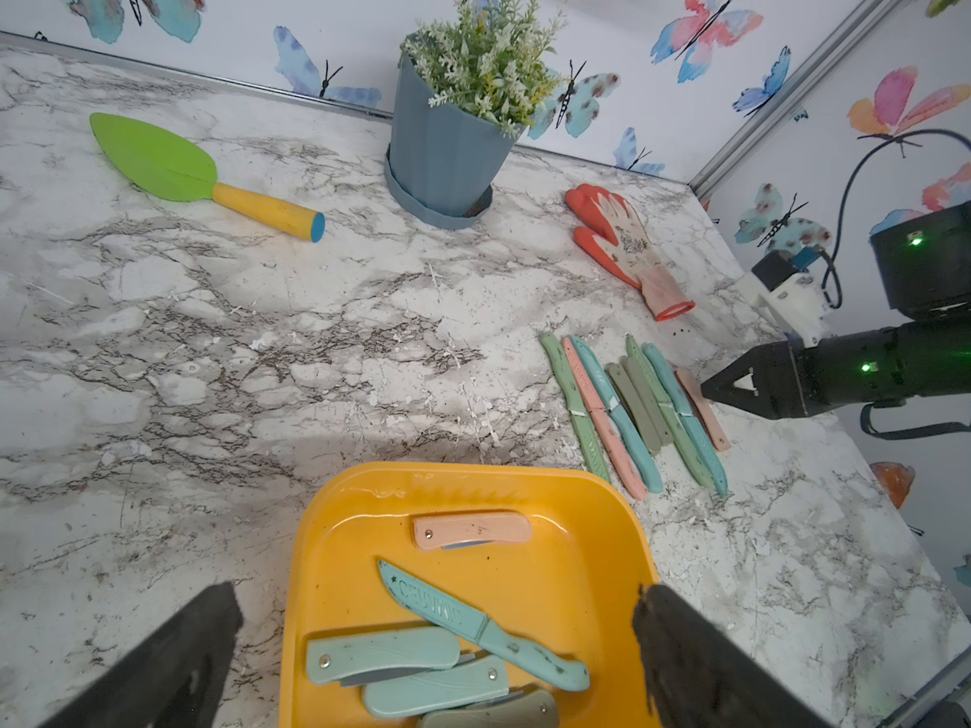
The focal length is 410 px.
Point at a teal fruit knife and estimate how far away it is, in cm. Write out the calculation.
Position in the image: (567, 673)
Edges: (381, 578), (588, 685)
Size in the image = √((588 - 381)² + (685 - 578)²) = 233 px
Physical size ≈ 15.8 cm
Depth = focal length · physical size / size in the image = 410 · 15.8 / 233 = 27.8 cm
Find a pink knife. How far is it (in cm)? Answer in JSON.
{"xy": [599, 415], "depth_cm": 40.3}
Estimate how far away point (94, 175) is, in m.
0.347
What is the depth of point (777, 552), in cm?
41.6
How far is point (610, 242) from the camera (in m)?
0.541
